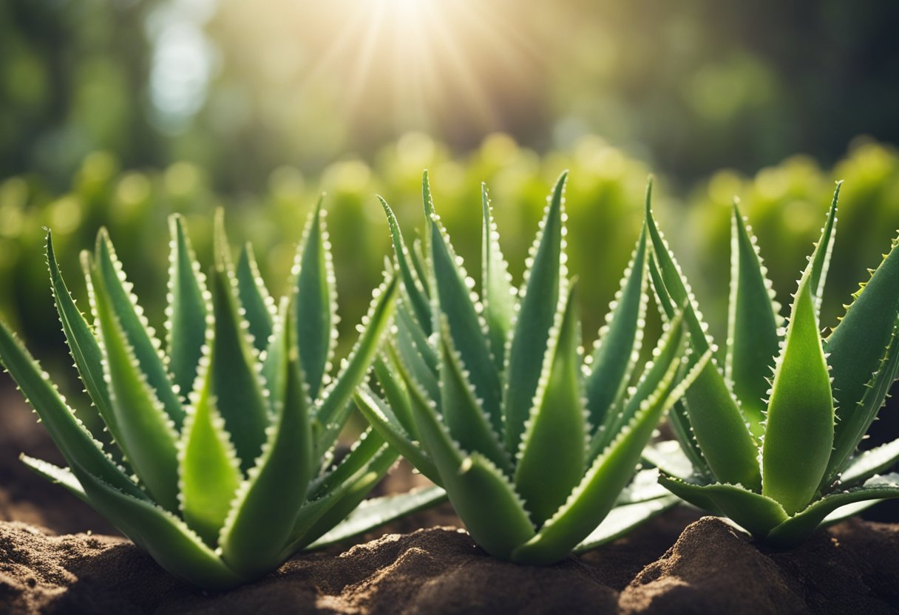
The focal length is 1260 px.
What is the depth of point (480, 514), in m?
1.208
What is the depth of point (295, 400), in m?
1.148
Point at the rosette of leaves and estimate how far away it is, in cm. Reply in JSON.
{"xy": [523, 392], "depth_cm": 126.6}
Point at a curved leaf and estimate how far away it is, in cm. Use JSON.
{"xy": [535, 318], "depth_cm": 127.5}
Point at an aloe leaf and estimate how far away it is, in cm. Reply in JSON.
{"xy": [710, 383], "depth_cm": 128.1}
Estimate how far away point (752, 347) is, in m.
1.385
